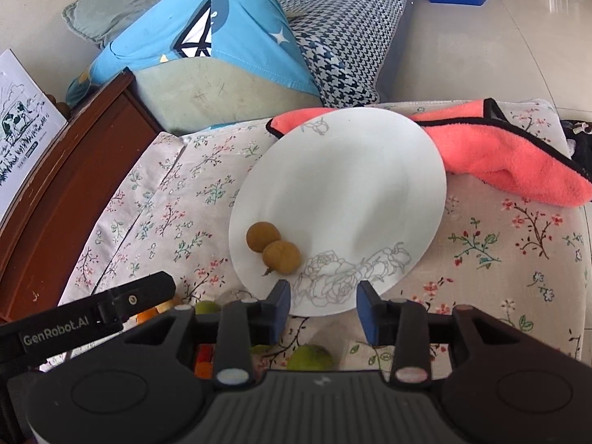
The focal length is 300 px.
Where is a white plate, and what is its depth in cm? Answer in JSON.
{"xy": [351, 185], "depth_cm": 26.6}
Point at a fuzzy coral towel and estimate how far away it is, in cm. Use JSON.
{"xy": [476, 141], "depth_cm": 21.1}
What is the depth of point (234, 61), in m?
0.35
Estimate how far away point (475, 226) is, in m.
0.21
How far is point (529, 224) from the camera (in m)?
0.20
